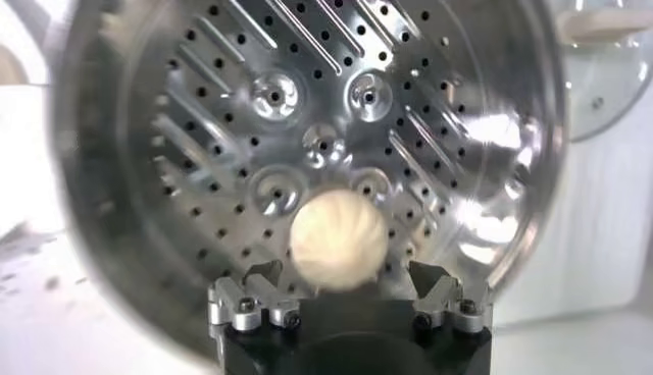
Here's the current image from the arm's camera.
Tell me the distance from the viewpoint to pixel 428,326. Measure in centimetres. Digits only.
14.7
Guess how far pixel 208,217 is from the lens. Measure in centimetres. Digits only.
27.7
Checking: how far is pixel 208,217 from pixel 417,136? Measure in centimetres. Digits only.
19.1
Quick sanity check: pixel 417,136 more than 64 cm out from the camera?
No
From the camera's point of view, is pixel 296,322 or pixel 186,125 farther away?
pixel 186,125
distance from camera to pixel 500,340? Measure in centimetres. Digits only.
47.2
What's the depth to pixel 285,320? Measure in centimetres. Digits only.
14.5
